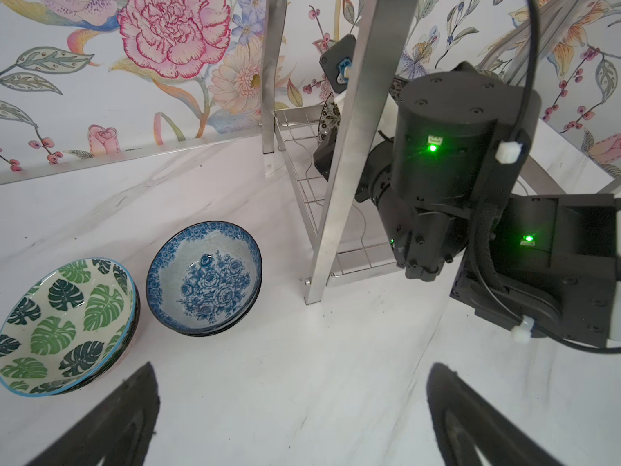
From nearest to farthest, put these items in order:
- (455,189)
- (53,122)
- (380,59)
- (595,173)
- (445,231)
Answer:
(380,59)
(455,189)
(445,231)
(53,122)
(595,173)

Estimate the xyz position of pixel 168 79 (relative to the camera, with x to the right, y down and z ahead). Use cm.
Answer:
(-22.7, -22.9, 41.9)

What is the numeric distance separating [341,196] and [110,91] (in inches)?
16.70

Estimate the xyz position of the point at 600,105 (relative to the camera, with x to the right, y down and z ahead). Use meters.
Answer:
(0.587, -0.243, 0.589)

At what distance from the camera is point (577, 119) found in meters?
0.63

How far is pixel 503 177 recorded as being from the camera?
150mm

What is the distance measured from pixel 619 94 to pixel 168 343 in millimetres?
879

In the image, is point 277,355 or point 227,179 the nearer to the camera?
point 277,355

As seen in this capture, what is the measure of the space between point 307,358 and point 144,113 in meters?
0.44

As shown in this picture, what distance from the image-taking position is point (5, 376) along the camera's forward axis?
22.0cm

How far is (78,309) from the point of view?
29.2cm

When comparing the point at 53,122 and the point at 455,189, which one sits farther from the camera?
the point at 53,122

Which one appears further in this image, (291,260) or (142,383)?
(291,260)

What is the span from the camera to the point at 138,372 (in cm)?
8.6

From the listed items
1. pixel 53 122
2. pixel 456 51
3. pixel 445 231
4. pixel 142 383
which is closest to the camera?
pixel 142 383

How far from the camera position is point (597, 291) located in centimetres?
15.4

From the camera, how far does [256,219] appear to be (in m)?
0.41

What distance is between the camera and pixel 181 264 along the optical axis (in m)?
0.31

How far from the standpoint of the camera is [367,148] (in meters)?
0.17

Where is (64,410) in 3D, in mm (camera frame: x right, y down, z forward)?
(-250, 168, 268)

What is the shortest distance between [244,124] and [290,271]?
309mm

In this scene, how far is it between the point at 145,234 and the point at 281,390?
0.27 m

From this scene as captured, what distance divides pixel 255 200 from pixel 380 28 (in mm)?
331
